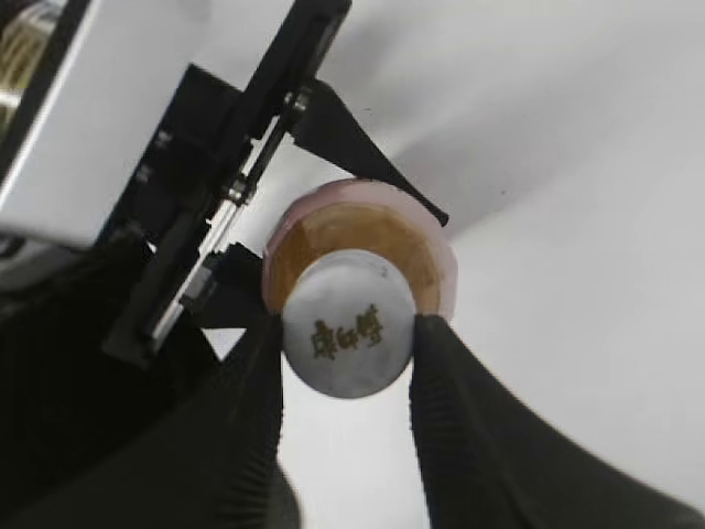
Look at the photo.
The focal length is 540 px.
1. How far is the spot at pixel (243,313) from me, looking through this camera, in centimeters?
20.0
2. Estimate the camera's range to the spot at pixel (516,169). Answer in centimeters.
31.9
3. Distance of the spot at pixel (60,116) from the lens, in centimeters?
11.0
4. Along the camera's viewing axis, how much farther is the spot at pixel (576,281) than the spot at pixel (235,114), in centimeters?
14.6
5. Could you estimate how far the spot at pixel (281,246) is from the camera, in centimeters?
15.7
